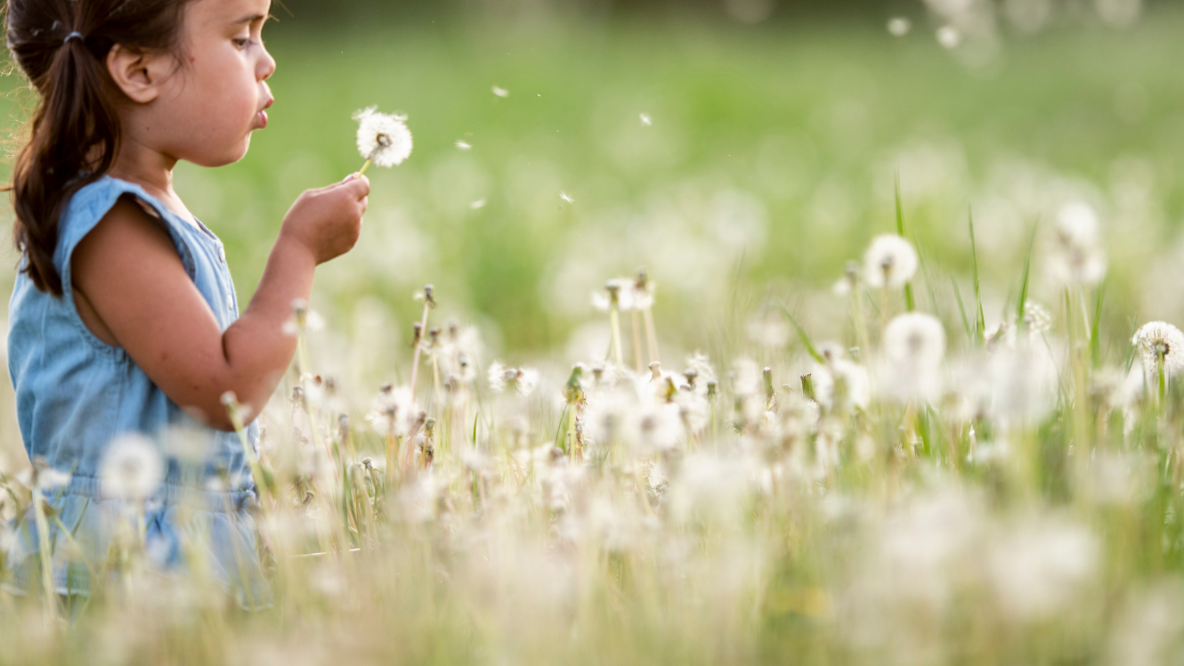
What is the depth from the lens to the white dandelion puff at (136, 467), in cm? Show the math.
Edge pixels: (132, 433), (132, 501)
Real span across the view ≈ 3.7 cm
Span in the image = 501 − 433 = 68 px
Focal length ≈ 5620 px
Distance from the camera = focal length × real span ÷ span in the image = 5620 × 3.7 ÷ 68 = 305.8 cm
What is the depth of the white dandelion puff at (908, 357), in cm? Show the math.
Edge pixels: (912, 312), (912, 402)
Real span across the view ≈ 5.0 cm
Span in the image = 402 − 312 = 90 px
Distance from the camera = focal length × real span ÷ span in the image = 5620 × 5.0 ÷ 90 = 312.2 cm
